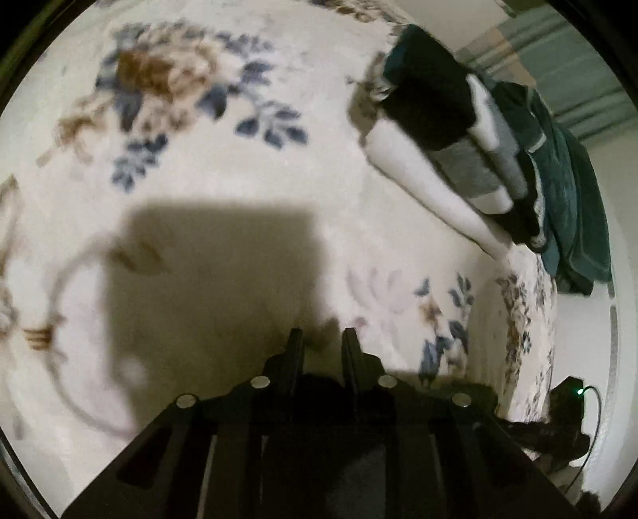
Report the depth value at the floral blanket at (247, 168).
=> approx. 12.1 cm
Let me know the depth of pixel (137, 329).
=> approx. 8.2 cm
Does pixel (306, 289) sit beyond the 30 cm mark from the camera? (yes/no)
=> no
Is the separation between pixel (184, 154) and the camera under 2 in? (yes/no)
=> no
